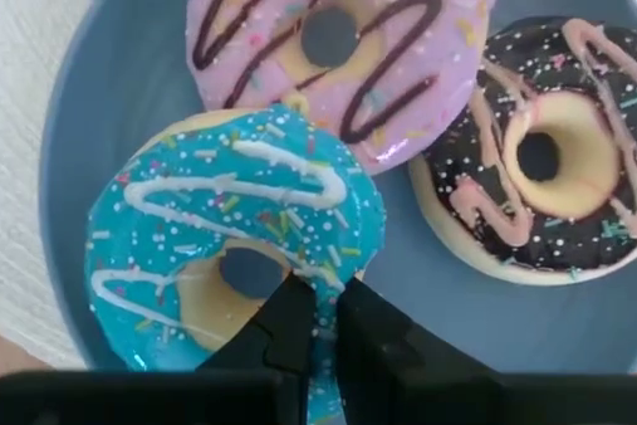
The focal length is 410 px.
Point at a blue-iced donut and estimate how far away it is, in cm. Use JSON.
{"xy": [223, 226], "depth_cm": 8.9}
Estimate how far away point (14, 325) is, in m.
0.139
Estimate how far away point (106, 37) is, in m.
0.114
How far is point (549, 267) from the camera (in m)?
0.118
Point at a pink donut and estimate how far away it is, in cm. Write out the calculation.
Pixel: (337, 63)
Edges: (197, 86), (474, 86)
Span in pixels = 474 − 197 = 277 px
Physical span ≈ 7.3 cm
Distance from the camera = focal length × physical span ÷ span in pixels = 410 × 7.3 ÷ 277 = 10.8 cm
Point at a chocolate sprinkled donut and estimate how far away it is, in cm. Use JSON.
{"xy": [548, 150], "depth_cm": 13.1}
